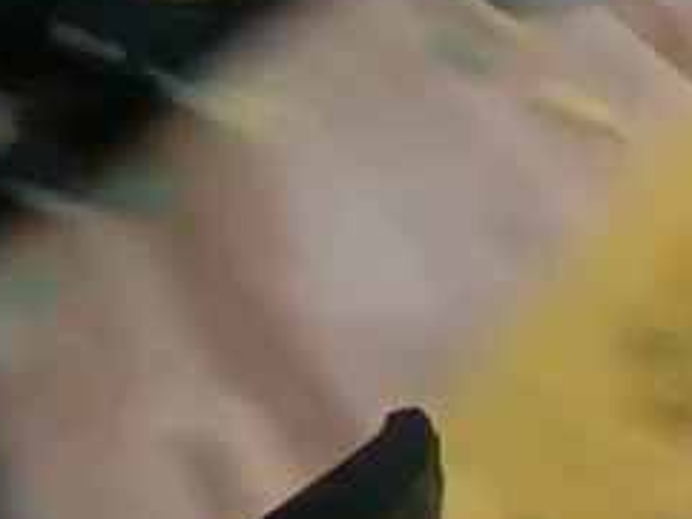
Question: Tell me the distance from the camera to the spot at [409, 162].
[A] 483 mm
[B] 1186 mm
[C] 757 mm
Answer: [A] 483 mm

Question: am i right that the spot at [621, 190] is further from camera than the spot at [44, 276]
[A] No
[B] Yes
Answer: [A] No

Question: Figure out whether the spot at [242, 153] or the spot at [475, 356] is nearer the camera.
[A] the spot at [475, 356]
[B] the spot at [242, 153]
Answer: [A] the spot at [475, 356]

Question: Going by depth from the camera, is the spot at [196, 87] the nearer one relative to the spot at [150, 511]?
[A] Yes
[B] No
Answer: [B] No

